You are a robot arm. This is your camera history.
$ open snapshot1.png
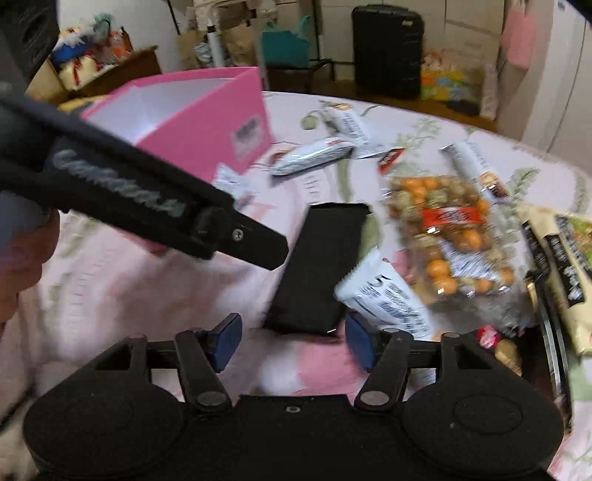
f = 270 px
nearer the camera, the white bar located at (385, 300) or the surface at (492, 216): white bar located at (385, 300)
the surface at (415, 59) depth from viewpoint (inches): 40.9
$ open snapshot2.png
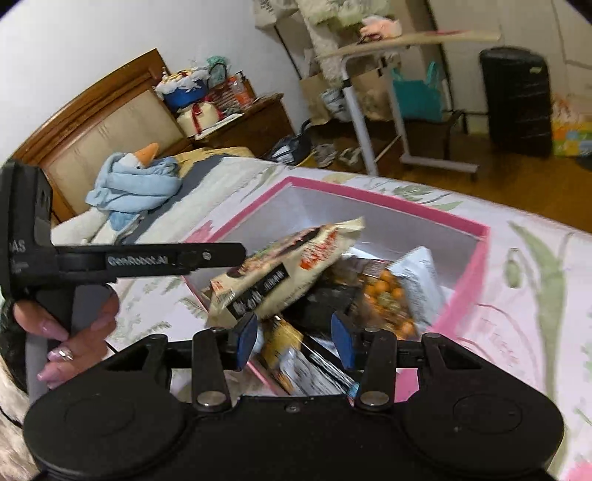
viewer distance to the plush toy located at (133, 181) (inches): 32.4
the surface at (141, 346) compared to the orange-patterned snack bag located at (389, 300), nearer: surface at (141, 346)
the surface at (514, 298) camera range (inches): 8.9
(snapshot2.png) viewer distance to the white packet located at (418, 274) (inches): 8.4
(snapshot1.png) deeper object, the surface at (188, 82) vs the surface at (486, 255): surface at (188, 82)
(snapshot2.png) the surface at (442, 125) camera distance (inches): 46.8
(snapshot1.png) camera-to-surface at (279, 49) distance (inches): 45.1
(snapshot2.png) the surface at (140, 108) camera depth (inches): 40.0
